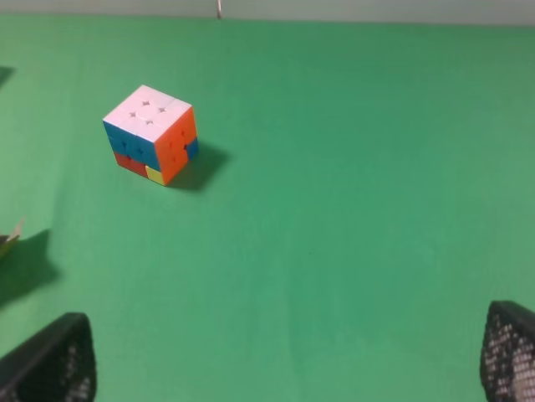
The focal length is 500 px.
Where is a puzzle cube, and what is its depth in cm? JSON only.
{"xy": [151, 130], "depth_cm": 43.1}
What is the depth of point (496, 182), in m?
0.467
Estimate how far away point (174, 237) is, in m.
0.429
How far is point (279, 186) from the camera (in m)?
0.465
